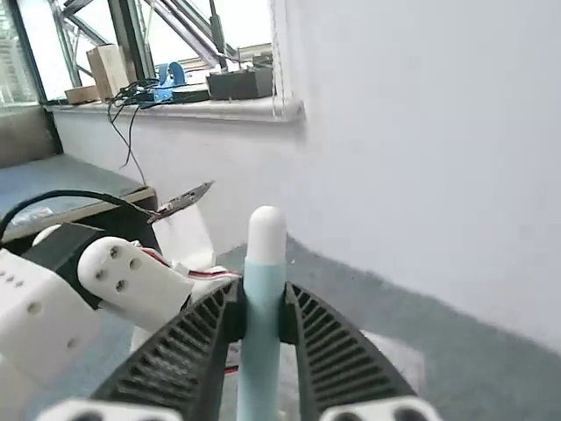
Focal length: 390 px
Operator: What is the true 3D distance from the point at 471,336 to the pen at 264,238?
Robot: 447 millimeters
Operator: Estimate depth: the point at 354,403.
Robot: 79 millimeters
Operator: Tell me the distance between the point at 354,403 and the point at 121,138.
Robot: 1325 millimeters
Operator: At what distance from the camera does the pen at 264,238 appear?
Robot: 123 millimeters
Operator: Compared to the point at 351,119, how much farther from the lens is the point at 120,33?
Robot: 654 millimeters
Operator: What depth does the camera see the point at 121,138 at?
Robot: 1258 millimeters
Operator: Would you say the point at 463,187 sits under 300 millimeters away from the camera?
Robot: nope
